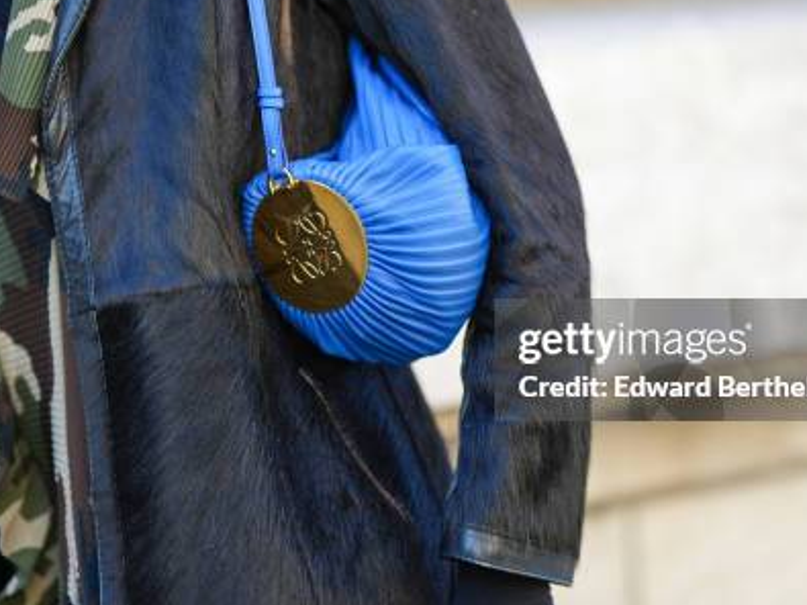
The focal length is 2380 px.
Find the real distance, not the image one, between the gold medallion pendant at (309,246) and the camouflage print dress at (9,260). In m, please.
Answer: 0.25
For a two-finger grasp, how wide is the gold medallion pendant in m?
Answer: 0.08
